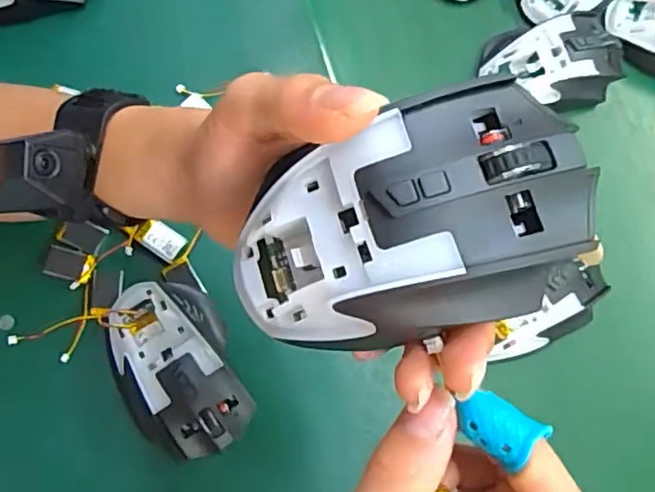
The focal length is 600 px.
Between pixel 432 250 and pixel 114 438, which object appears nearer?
pixel 432 250

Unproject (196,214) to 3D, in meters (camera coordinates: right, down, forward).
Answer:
(-0.059, -0.014, 0.268)

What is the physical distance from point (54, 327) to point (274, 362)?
15.4cm

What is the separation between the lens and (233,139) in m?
0.212

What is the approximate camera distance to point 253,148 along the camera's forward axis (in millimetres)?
213

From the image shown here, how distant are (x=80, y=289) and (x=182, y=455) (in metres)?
0.131

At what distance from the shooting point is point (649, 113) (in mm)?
515

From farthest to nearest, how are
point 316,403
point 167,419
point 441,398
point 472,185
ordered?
point 316,403, point 167,419, point 441,398, point 472,185

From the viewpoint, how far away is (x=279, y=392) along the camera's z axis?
0.437 m

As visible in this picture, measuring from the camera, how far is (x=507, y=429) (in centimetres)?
19.2

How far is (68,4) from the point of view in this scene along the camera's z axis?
0.446 m

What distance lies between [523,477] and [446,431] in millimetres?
25

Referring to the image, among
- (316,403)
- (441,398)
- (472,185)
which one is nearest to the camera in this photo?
(472,185)

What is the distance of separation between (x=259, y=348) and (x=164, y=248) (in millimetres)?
100

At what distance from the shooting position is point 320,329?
7.74 inches

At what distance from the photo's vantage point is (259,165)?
219 mm

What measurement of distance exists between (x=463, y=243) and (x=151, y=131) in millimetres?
160

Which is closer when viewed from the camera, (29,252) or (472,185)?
(472,185)

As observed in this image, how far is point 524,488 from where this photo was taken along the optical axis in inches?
7.47

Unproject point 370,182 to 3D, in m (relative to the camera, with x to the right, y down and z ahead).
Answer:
(0.012, -0.018, 0.177)

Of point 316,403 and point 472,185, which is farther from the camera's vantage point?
point 316,403

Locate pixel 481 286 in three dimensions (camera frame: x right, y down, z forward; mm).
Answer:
(43, 12, 176)
